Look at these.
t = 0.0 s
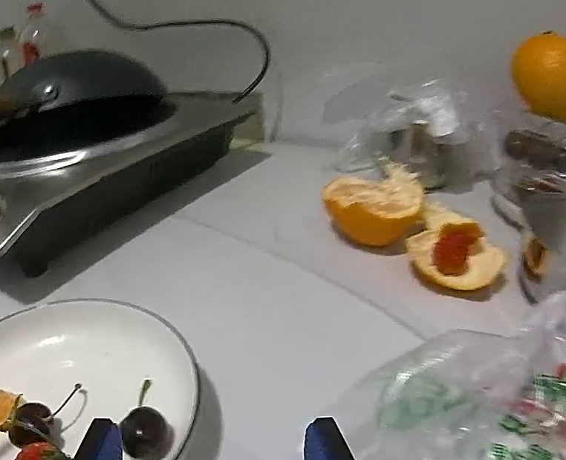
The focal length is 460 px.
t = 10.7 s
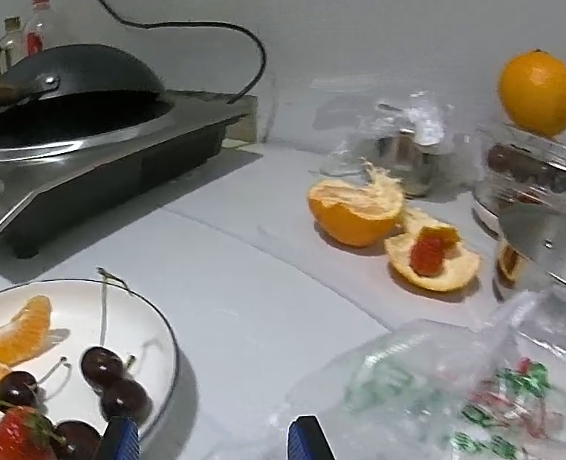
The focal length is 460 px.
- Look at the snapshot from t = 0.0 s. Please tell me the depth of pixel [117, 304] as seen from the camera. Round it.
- 11 in
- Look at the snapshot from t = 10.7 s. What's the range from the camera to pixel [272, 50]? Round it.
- 26 in
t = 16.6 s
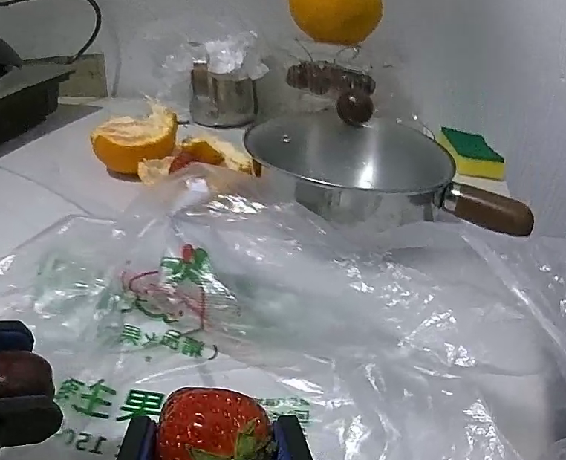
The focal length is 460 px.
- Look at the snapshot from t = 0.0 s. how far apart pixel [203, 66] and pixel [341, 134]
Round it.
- 10 in
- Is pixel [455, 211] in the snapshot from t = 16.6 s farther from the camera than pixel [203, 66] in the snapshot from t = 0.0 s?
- No
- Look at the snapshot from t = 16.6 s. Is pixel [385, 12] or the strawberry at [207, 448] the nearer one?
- The strawberry at [207, 448]
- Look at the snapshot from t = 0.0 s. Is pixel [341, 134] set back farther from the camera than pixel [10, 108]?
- Yes
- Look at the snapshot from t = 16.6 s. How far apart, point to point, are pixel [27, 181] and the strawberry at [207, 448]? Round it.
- 17 in
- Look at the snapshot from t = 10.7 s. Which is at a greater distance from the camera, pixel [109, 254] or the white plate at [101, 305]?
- Pixel [109, 254]
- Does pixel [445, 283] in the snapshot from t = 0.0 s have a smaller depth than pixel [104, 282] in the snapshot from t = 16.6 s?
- No
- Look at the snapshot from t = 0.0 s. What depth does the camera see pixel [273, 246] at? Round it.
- 17 in
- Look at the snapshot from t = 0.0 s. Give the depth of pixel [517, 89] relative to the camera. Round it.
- 17 in
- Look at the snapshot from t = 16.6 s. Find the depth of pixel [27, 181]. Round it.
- 17 in
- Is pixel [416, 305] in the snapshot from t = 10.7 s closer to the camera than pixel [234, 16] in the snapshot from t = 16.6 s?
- Yes
